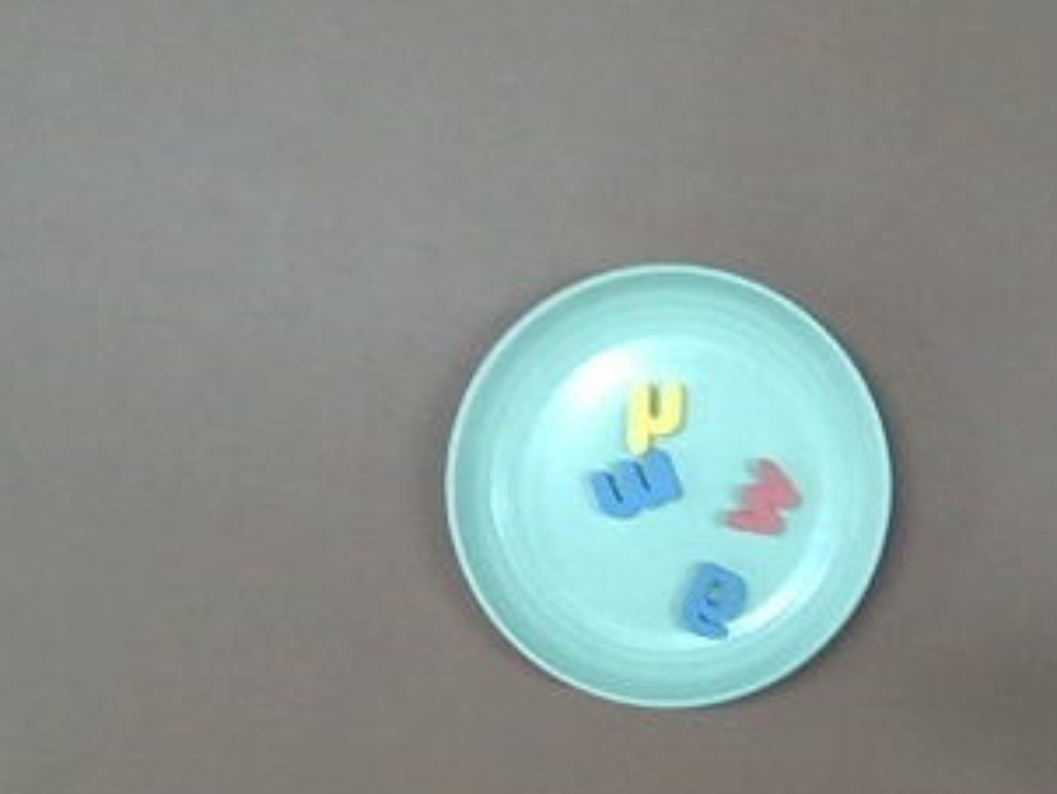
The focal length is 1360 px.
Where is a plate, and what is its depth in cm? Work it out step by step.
Location: (670, 463)
Opposite edges: (449, 486), (890, 486)
Span in the image = 890 - 449 = 441 px
Actual span ≈ 20.0 cm
Depth = focal length · actual span / span in the image = 1360 · 20.0 / 441 = 61.7 cm
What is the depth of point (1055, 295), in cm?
62.2
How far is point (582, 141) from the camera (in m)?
0.623
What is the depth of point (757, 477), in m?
0.629
